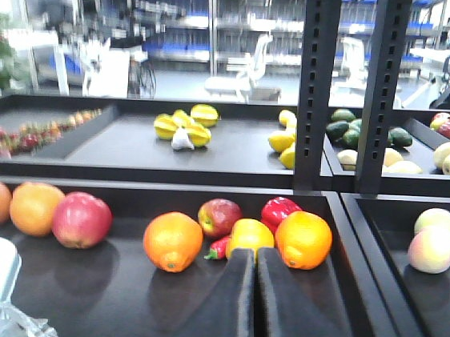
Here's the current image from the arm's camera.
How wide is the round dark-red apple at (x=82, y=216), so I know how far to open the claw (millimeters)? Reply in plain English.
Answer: The round dark-red apple at (x=82, y=216) has a width of 92 millimetres.
